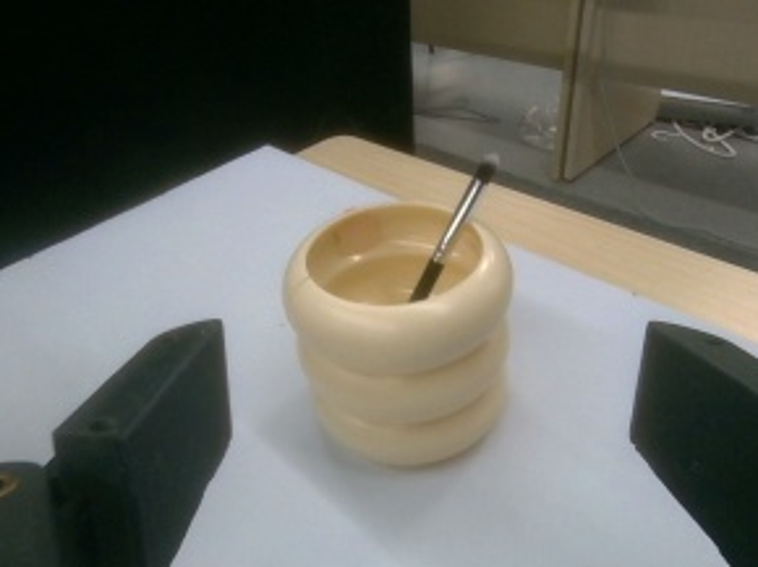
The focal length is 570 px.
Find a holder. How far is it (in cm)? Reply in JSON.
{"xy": [401, 335], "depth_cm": 21.9}
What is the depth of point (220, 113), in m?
1.11
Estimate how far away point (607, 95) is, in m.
1.80
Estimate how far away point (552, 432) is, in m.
0.29
